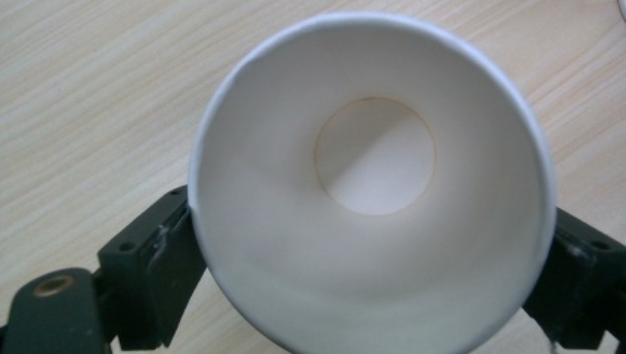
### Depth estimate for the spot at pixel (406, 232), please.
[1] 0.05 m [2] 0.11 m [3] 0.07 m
2

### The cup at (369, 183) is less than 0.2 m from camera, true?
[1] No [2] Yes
2

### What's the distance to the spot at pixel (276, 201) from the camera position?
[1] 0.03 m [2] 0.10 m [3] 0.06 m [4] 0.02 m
2

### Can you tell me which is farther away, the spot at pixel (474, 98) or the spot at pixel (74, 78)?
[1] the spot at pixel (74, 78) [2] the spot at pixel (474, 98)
1

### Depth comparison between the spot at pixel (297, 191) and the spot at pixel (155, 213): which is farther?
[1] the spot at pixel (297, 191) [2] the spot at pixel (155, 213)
1

